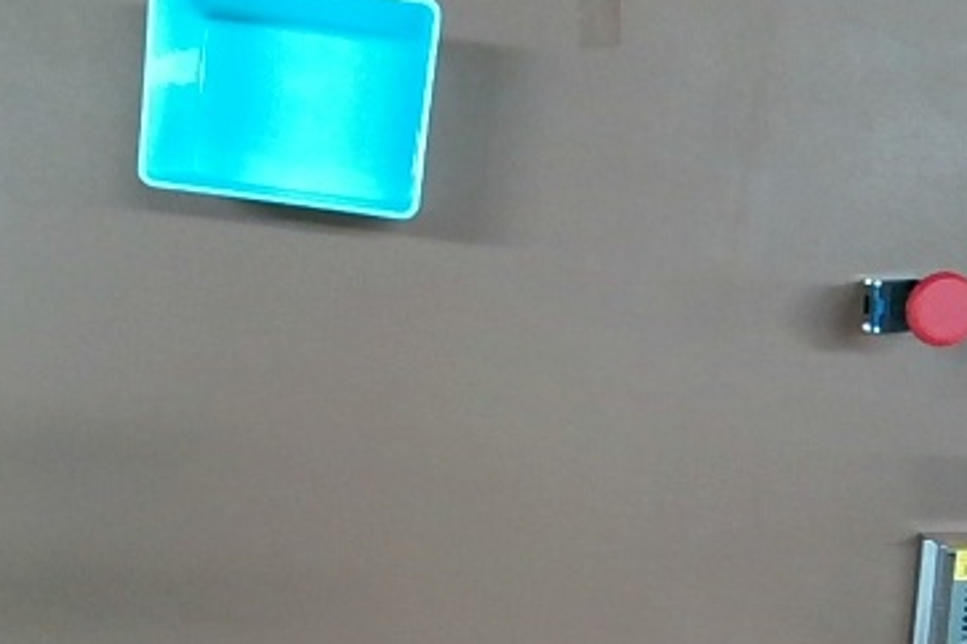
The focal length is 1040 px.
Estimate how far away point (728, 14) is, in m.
0.574
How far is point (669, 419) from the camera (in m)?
0.620
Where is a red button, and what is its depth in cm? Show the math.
Location: (941, 310)
Edge pixels: (944, 272), (944, 344)
Size in the image = 344 - 272 = 72 px
Physical size: about 3.7 cm
Distance from the camera = focal length * physical size / size in the image = 1040 * 3.7 / 72 = 53.4 cm
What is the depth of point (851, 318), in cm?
60.8
